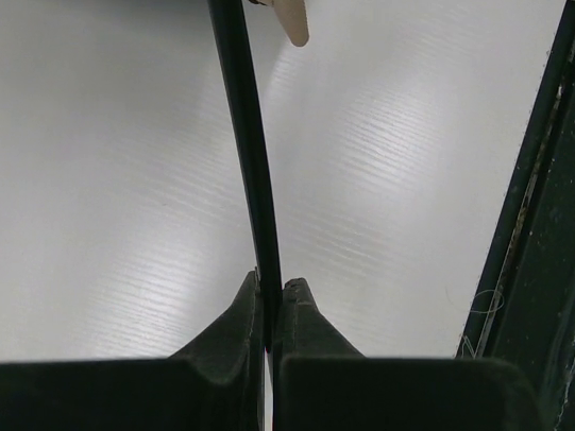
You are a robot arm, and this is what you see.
Operator: The surface at 457,283 is how far from the camera?
Robot: 0.278 m.
Operator: If you measured from the camera, how much farther would the surface at 546,37 be than the surface at 292,328?
Robot: 0.206 m.
Operator: What's the depth to the surface at 542,206?
Robot: 0.293 m.
Operator: What's the depth to the surface at 58,83?
Robot: 0.255 m.
Operator: What distance separates the surface at 546,37 from the surface at 58,83?
Robot: 0.332 m.
Operator: Is the gap between the camera and the surface at 321,201 smaller than 0.2 m?
Robot: No.
Operator: What depth does the camera see the surface at 139,119 at?
Robot: 0.259 m.
